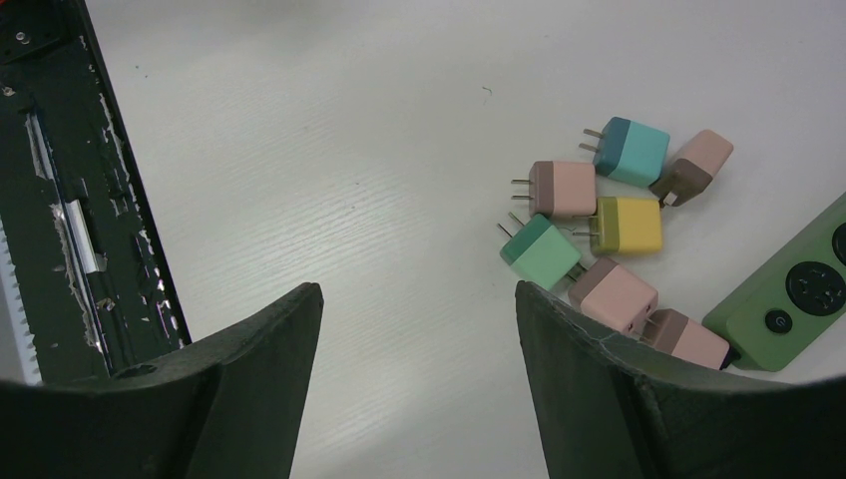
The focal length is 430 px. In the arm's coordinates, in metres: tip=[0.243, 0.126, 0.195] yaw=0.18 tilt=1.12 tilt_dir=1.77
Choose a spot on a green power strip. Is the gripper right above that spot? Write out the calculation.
Green power strip: pixel (779, 309)
Going straight down, the gripper lands at: (432, 318)
Offset right in the image ≈ 0.234 m
Offset up in the image ≈ 0.002 m
Image right, in the arm's axes = (cos(yaw), sin(yaw)) = (cos(0.18), sin(0.18)) = (0.984, 0.179)
Image up, in the arm's axes = (-sin(yaw), cos(yaw)) = (-0.179, 0.984)
Move = offset right * image right + offset up * image up = 0.234 * (0.984, 0.179) + 0.002 * (-0.179, 0.984) = (0.230, 0.044) m
Goal = tip + move = (0.243, 0.126) + (0.230, 0.044) = (0.473, 0.170) m
Length of the move = sqrt(0.230^2 + 0.044^2) = 0.234 m
Lined up (within 0.02 m)? 0.234 >= 0.02, so no
